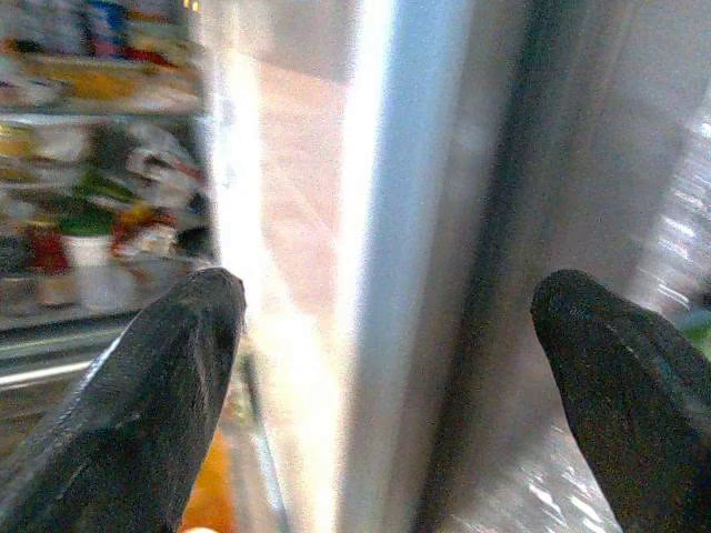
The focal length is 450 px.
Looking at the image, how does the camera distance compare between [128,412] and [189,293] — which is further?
[189,293]

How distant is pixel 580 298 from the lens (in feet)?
0.27

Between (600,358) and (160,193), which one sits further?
(160,193)

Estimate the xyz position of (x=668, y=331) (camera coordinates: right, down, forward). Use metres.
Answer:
(0.049, 0.011, 0.070)

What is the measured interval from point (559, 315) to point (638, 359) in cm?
2.2

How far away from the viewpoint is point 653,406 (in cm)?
6.3

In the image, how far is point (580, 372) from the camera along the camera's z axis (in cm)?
8.1

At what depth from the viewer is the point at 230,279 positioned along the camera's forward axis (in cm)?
9.3

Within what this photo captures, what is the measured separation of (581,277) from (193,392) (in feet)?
0.25

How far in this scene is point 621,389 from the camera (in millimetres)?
69

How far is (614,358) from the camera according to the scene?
70 millimetres

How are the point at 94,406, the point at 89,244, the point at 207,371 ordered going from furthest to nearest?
the point at 89,244, the point at 207,371, the point at 94,406

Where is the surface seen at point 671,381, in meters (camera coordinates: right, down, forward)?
(0.043, 0.016, 0.062)

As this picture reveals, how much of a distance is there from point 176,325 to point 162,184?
756 mm

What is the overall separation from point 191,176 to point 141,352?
0.76 m

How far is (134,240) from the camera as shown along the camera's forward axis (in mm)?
750

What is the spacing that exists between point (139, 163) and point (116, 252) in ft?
0.50

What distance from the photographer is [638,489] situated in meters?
0.07

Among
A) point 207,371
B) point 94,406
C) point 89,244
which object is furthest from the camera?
point 89,244

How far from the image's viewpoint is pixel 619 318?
0.07 meters

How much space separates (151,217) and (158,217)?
1.1 centimetres

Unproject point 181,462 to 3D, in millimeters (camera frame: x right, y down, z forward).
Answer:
(-27, 31, 70)

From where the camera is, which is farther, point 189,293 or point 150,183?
point 150,183
